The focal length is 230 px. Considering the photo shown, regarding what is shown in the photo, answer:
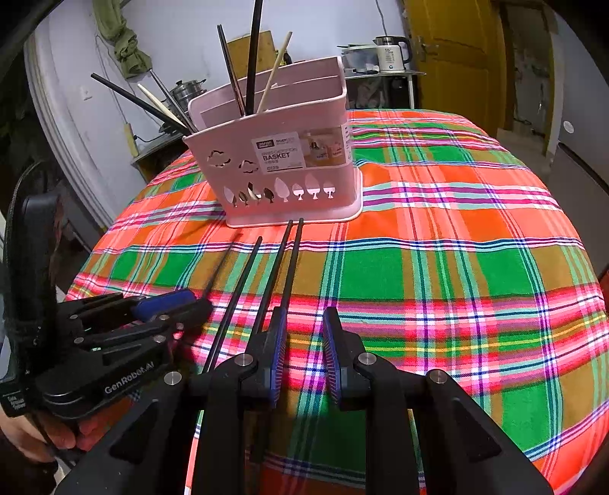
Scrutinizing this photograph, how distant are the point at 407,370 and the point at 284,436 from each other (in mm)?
80

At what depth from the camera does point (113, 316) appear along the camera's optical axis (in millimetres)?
130

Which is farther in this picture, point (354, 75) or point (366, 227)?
point (354, 75)

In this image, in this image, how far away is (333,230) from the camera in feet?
0.668

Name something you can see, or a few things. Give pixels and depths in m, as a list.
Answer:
- woven plaid cloth (438,266): 0.151 m
- glossy paper label (284,154): 0.174 m

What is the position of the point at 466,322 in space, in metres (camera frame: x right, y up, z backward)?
(0.104, -0.042, -0.118)

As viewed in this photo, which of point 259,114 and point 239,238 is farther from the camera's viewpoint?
point 239,238

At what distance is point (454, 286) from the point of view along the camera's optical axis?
13.7 cm

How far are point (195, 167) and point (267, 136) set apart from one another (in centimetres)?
31.4

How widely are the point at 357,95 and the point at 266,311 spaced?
1.651m

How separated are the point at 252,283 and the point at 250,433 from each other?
0.115 meters

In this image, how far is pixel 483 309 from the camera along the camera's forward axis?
11.8cm

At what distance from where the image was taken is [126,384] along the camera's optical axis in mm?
75

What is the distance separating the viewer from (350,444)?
9.2 centimetres

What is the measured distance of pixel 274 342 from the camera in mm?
93

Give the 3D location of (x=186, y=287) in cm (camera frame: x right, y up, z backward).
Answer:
(-10.9, -3.0, -20.1)

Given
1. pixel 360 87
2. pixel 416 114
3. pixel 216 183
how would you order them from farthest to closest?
pixel 360 87 → pixel 416 114 → pixel 216 183

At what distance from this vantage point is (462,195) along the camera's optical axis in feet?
0.622
